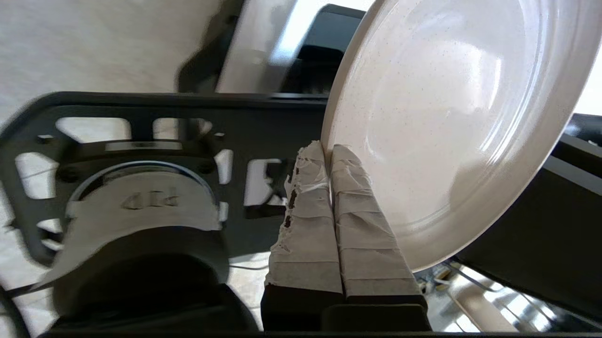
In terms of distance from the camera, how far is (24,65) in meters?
0.522

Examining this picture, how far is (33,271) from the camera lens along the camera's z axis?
733 mm

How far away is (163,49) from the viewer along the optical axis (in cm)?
59.7

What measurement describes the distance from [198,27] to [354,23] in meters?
0.325

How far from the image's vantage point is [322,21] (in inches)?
16.41

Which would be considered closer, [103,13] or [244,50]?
[244,50]

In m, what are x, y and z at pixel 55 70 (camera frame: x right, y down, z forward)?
(-0.440, -0.181, 0.542)

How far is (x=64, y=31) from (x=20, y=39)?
64 millimetres

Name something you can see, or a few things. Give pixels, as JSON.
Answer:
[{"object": "cream plate", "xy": [451, 118]}]

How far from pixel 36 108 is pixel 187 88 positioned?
26.8 cm

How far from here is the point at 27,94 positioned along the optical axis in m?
0.545

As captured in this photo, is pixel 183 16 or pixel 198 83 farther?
pixel 183 16

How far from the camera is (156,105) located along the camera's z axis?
19.9 cm

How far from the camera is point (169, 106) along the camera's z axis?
204 mm

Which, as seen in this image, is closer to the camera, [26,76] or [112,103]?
[112,103]

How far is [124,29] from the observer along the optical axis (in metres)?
0.553

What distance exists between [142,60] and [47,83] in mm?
166

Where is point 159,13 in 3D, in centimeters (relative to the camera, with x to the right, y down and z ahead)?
(-26.3, -29.2, 56.1)
